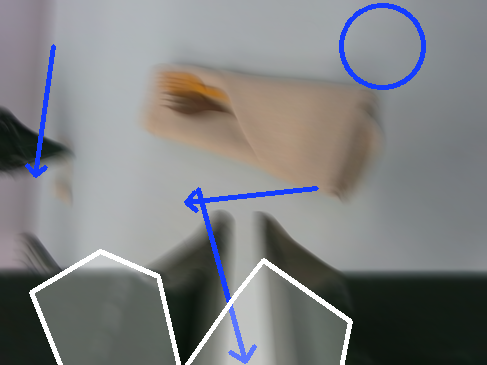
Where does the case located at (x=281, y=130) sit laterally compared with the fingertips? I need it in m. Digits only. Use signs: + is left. -0.030
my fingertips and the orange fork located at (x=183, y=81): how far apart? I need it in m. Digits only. 0.227
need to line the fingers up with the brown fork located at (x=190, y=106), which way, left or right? left
